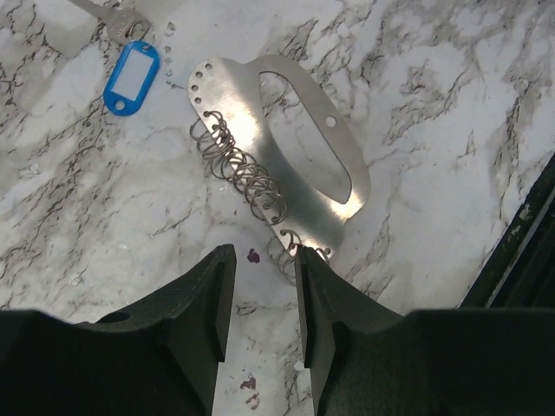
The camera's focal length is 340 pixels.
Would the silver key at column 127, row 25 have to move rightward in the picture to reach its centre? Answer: Yes
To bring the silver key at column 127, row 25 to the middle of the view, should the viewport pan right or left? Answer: Left
